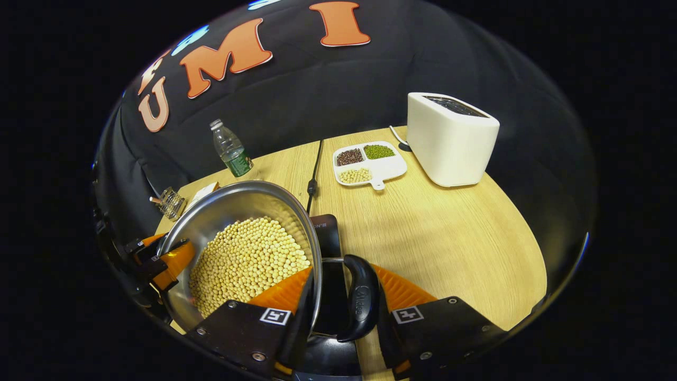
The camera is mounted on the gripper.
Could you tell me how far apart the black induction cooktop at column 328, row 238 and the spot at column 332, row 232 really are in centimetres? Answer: About 1.2 cm
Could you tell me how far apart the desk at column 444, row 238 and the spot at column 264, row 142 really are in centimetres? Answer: About 64.7 cm
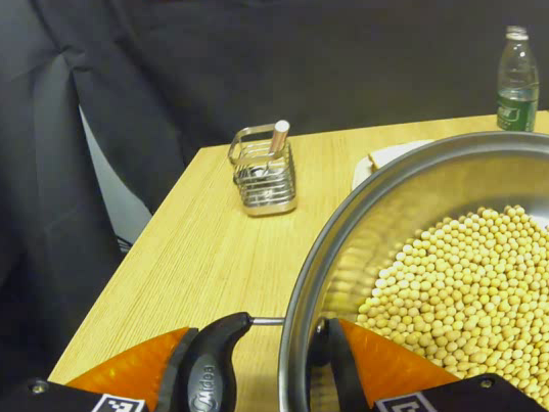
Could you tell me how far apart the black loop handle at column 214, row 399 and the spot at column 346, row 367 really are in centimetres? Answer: About 4.6 cm
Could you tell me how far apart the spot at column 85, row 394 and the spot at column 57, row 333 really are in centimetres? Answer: About 59.9 cm
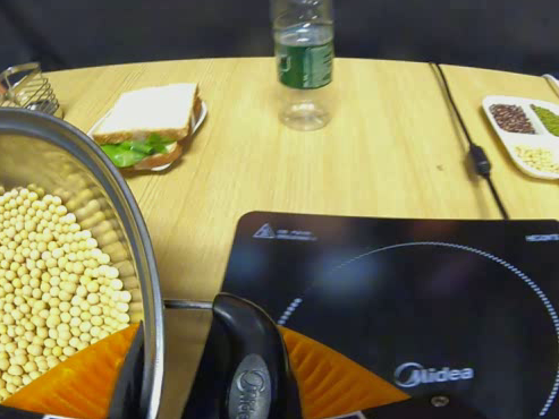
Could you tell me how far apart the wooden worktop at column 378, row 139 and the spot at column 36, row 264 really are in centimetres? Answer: About 35.5 cm
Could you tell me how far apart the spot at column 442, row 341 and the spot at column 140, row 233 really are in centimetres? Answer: About 19.0 cm
